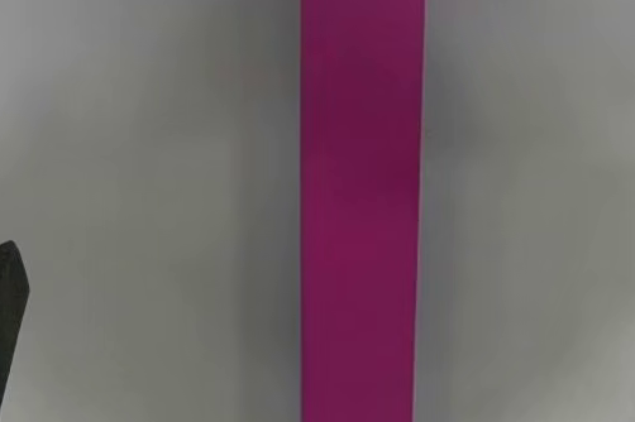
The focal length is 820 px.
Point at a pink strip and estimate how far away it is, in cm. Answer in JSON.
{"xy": [359, 248], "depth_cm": 13.3}
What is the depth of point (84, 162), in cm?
14.9
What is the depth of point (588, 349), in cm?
15.8
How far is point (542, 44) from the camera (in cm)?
14.7
